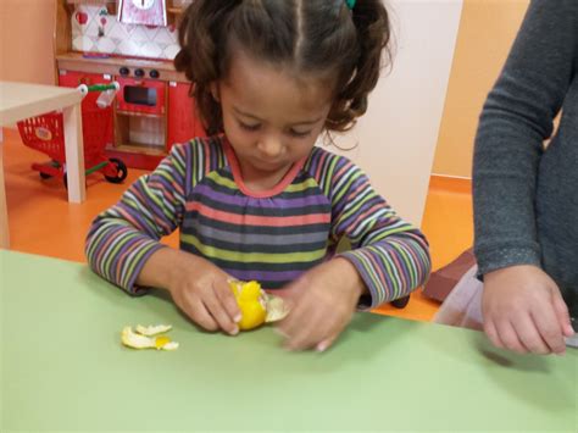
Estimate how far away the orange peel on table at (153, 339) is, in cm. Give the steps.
Edge pixels: (121, 342), (177, 342)
Physical size ~ 5.1 cm
Apparent size = 177 - 121 = 56 px
Focal length ~ 520 px
Distance from the camera = focal length * physical size / apparent size = 520 * 5.1 / 56 = 47.4 cm
